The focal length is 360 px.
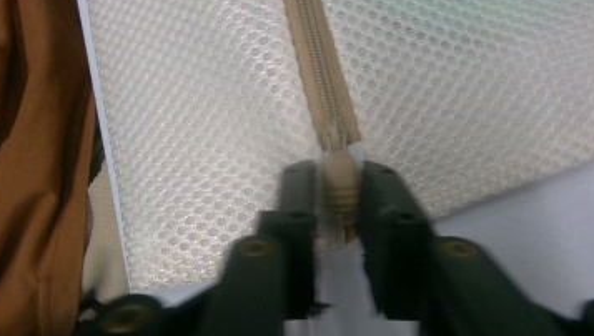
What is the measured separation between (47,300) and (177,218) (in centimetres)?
15.1

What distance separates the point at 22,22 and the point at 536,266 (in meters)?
0.291

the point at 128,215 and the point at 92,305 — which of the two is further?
the point at 92,305

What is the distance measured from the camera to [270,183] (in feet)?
0.371

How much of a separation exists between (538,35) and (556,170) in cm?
4.9

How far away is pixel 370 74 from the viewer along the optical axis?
0.376 feet

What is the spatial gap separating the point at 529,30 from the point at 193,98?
0.122 meters

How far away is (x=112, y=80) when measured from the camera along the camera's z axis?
0.447ft

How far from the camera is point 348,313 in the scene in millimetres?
123

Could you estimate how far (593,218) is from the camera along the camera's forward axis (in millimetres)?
124

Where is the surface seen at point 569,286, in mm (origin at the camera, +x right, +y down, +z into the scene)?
(95, 41, 123)

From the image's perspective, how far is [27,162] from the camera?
0.660 ft

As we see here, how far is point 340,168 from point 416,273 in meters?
0.037

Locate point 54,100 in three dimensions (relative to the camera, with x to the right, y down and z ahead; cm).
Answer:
(-14.0, -3.9, 20.9)

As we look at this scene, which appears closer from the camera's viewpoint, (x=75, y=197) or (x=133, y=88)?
(x=133, y=88)

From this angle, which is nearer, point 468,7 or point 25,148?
point 468,7

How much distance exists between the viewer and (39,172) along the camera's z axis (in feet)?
0.664

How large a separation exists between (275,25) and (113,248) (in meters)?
0.159

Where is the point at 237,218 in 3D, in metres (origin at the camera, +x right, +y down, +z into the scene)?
(-0.019, 0.016, 0.114)

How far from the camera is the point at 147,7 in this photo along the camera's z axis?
0.138 metres

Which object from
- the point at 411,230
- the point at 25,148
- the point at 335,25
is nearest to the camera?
the point at 411,230

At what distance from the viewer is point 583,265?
12.2 cm

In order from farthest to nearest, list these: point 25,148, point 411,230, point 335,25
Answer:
point 25,148 > point 335,25 > point 411,230
